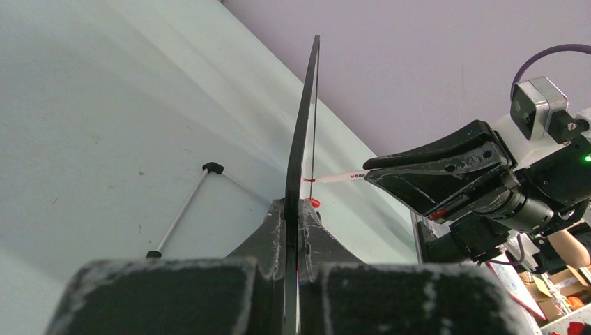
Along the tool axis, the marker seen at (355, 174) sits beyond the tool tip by 12 centimetres.
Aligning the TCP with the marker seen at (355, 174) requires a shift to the right.
